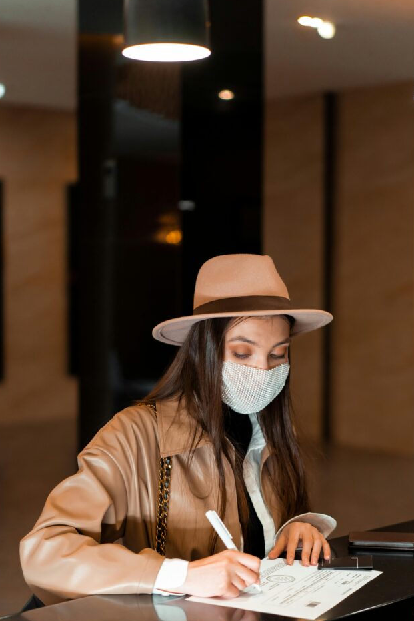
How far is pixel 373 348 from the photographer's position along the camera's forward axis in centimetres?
955

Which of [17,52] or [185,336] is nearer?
[185,336]

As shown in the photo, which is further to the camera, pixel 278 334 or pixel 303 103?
pixel 303 103

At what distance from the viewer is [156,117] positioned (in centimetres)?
496

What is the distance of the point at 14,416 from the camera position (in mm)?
11562

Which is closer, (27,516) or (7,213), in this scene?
(27,516)

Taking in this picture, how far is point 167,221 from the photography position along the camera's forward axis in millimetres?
4924

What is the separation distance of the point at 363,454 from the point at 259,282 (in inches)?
283

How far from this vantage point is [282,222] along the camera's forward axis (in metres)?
10.3

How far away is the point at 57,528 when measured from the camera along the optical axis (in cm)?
200

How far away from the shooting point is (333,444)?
32.5ft

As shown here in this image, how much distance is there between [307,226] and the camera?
10110 mm

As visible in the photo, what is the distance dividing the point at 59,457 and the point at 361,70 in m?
4.60

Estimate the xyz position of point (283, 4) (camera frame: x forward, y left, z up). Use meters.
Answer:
(6.69, -0.52, 2.11)

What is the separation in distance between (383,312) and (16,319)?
4.53m

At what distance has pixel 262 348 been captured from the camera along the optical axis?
2362 mm

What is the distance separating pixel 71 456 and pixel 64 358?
2.79 meters

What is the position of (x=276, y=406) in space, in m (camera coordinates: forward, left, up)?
(2.53, -0.18, -0.25)

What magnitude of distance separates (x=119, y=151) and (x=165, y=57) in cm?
304

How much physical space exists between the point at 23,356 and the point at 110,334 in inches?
259

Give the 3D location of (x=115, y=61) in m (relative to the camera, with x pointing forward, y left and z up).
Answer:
(5.13, 0.48, 1.32)

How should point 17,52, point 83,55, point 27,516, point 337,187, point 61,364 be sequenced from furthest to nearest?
point 61,364, point 337,187, point 17,52, point 27,516, point 83,55

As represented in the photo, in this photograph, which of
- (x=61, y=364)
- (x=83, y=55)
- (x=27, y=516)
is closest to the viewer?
(x=83, y=55)
